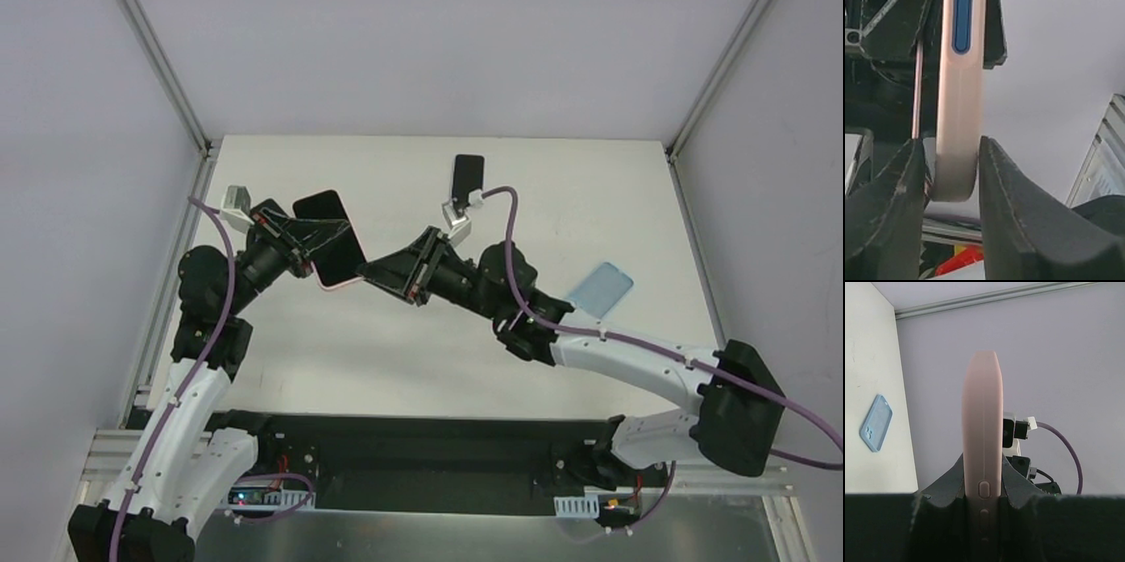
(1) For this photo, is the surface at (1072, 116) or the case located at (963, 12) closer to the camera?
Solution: case located at (963, 12)
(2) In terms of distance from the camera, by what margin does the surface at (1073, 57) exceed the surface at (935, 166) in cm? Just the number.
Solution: 56.3
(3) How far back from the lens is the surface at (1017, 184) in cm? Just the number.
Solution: 10.5
